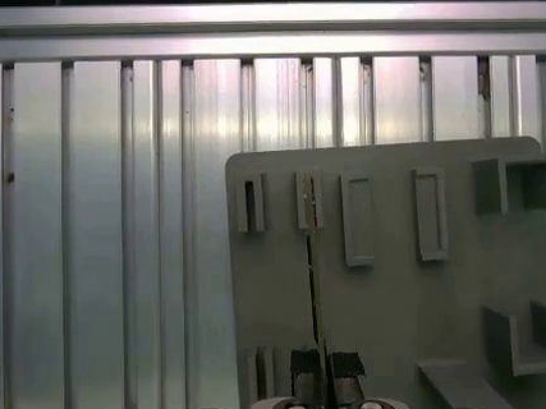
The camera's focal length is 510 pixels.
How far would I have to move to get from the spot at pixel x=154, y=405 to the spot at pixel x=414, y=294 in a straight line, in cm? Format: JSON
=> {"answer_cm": 18.5}
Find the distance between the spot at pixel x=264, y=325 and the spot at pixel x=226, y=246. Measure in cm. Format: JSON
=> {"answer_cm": 5.6}
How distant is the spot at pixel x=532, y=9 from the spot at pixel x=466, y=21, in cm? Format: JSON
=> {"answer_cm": 4.6}
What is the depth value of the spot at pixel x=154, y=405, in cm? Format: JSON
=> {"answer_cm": 33.9}
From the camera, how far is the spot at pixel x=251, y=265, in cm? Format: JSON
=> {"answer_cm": 32.9}
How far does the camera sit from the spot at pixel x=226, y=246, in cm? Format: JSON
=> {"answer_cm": 33.6}
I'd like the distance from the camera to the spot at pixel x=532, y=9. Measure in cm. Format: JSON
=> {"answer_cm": 32.8}
